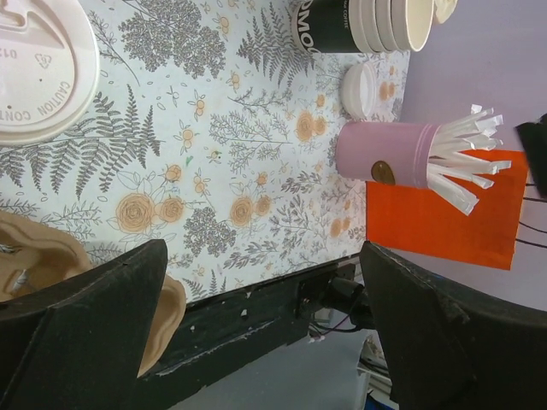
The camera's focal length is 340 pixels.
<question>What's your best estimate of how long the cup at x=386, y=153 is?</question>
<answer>15.2 cm</answer>
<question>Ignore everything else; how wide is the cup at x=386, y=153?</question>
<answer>9.8 cm</answer>
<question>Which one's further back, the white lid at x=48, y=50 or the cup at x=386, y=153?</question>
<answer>The cup</answer>
